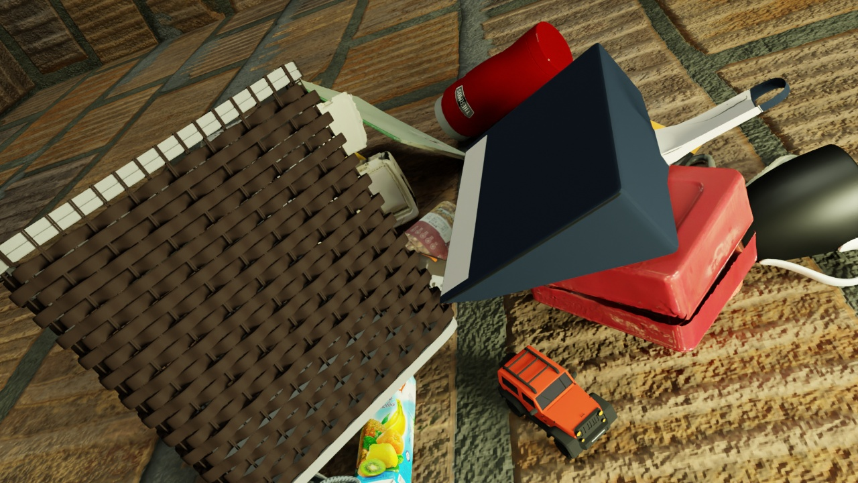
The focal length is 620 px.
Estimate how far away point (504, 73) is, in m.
0.838
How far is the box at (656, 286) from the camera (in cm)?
50.8
